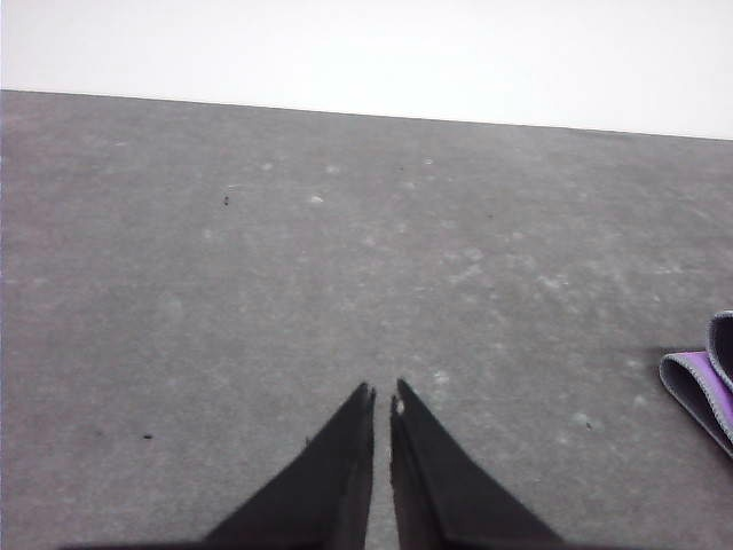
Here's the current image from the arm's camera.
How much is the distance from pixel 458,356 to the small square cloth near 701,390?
138 mm.
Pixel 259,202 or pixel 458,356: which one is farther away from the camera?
Pixel 259,202.
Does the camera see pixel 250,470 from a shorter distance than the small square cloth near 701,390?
Yes.
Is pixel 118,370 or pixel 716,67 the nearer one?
Pixel 118,370.
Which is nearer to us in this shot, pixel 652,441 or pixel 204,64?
Pixel 652,441.
